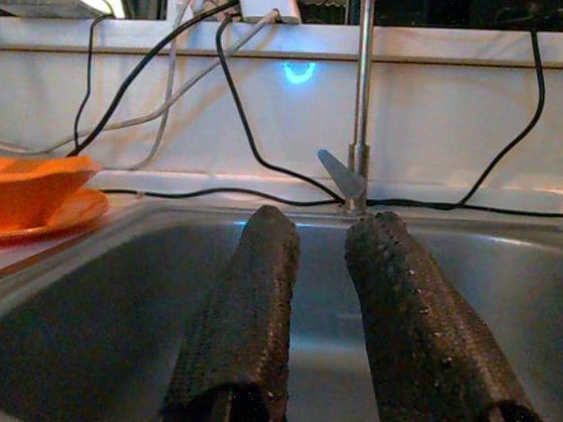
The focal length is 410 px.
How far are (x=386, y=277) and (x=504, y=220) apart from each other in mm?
492

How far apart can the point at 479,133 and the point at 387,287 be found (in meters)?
0.521

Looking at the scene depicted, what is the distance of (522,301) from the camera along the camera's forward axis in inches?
16.36

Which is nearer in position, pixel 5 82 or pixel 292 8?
pixel 292 8

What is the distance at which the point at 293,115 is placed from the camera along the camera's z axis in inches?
21.06

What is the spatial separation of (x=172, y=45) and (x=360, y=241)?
472mm

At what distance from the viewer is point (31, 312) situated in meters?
0.266

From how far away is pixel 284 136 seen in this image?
1.782 ft

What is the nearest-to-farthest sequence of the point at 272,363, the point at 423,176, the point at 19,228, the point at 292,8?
1. the point at 272,363
2. the point at 19,228
3. the point at 292,8
4. the point at 423,176

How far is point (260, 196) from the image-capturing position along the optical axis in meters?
0.547

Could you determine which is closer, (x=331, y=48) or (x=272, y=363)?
(x=272, y=363)

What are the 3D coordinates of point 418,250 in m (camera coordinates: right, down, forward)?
(0.026, 0.007, 0.075)

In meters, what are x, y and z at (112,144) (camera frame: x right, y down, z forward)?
(-0.235, -0.092, 0.568)

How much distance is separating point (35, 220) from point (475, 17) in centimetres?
56.7

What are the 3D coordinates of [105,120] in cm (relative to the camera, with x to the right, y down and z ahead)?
(-21.0, -10.9, 48.8)

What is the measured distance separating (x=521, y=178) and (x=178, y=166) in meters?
0.470

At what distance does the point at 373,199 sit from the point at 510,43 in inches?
9.86

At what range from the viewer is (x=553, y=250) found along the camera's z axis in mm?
403

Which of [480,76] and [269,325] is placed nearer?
[269,325]

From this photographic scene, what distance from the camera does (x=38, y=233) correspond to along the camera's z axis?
13.89 inches

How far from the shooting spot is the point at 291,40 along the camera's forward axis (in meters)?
0.497

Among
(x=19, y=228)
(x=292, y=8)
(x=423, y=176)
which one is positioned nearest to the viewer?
(x=19, y=228)

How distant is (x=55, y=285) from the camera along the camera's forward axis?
29.2 centimetres
